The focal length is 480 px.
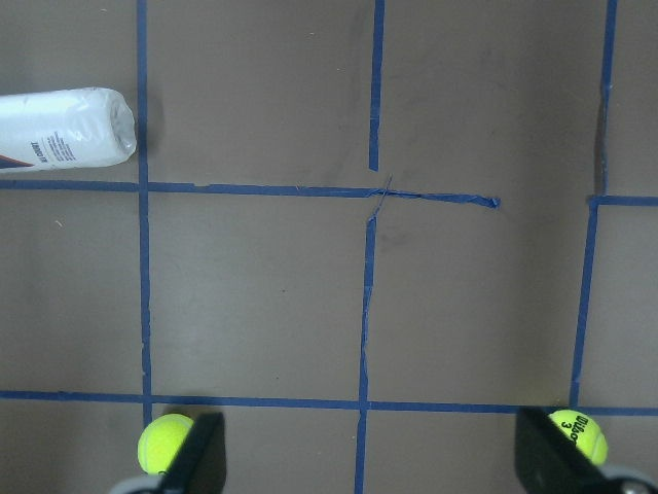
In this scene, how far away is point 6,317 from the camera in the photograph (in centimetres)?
52.8

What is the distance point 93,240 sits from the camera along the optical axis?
0.516 metres

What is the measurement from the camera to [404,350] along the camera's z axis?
1.749 ft

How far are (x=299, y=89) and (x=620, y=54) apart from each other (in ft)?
1.093

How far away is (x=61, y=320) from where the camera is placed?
0.528m

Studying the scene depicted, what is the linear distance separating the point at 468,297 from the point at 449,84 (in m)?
0.228

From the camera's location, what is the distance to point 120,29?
488mm

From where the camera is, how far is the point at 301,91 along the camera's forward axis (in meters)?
0.495

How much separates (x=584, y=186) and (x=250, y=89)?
368 mm

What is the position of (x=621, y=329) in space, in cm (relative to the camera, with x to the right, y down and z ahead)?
(32.4, 9.0, 53.0)

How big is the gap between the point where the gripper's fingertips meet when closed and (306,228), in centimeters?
36.5

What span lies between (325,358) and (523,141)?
31.7cm

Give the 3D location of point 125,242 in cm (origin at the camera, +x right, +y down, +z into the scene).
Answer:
(-22.1, -0.7, 51.7)

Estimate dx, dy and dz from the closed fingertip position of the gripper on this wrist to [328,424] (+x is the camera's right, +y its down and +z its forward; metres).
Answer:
(-0.014, 0.143, 0.384)

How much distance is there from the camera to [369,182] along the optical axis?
508 millimetres

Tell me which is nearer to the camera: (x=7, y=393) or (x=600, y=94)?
(x=600, y=94)

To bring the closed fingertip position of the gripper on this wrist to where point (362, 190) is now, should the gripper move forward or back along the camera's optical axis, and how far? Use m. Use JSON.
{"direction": "forward", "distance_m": 0.349}

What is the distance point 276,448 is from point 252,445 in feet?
0.090

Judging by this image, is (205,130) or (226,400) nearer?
(205,130)

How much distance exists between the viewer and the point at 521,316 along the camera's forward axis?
52.8 cm

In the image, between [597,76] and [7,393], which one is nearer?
[597,76]

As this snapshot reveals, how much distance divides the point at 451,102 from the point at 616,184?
19.8cm

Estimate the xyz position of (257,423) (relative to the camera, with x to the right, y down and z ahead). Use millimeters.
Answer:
(-83, 199, 545)

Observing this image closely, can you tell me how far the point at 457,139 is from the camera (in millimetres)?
502

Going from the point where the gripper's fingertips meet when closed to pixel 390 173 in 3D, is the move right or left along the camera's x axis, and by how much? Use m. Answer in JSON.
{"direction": "right", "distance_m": 0.051}
